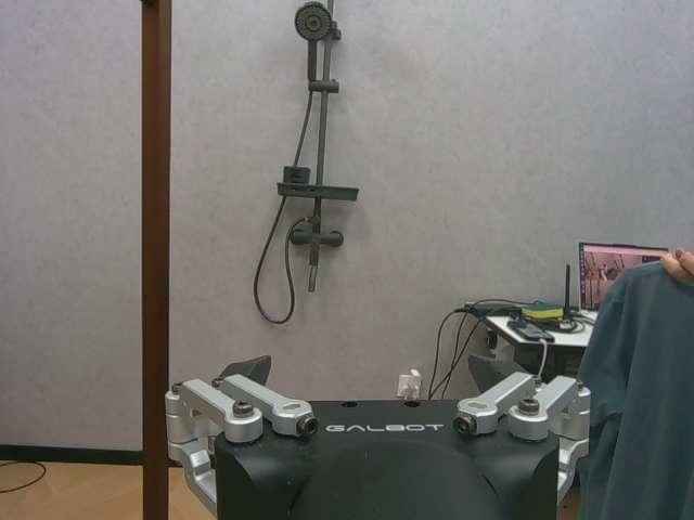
<question>i need the depth for the spot at [334, 180]
A) 2.44 m B) 1.54 m</question>
<answer>B</answer>
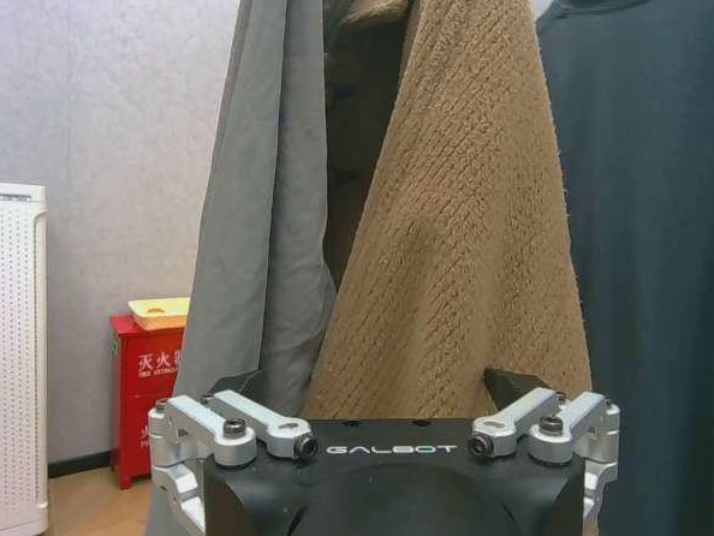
<question>i need the depth for the spot at [103, 448]
A) 1.49 m B) 2.93 m</question>
<answer>A</answer>
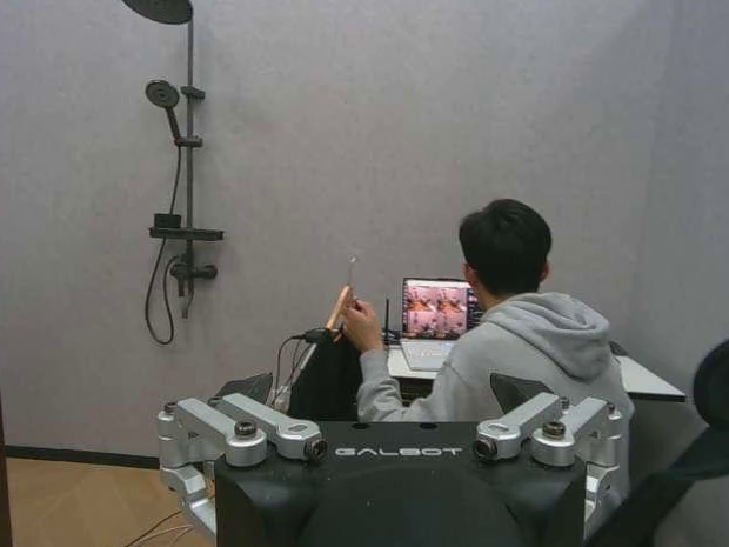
<question>i need the depth for the spot at [223, 352]
A) 0.93 m B) 0.43 m C) 1.98 m D) 0.20 m</question>
<answer>C</answer>
